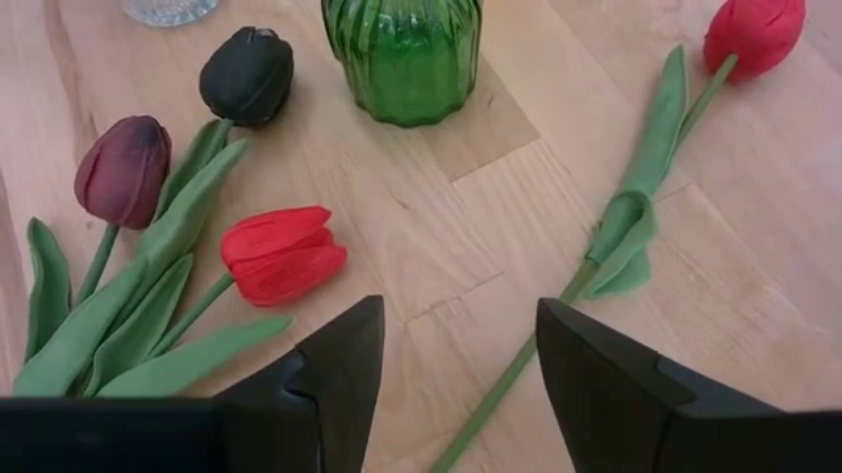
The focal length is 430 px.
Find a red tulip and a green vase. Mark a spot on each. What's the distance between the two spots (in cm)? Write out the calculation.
Red tulip: pixel (754, 30), depth ≈ 17.5 cm
Green vase: pixel (400, 53), depth ≈ 15.9 cm
Difference in the image plane ≈ 14.7 cm
Depth difference = 17.5 - 15.9 = 1.6 cm
Total distance = √(difference in the image plane² + depth difference²) = √(14.7² + 1.6²) = 14.8 cm
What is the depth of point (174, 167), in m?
0.197
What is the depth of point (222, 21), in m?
0.224
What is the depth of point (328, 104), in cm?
20.4
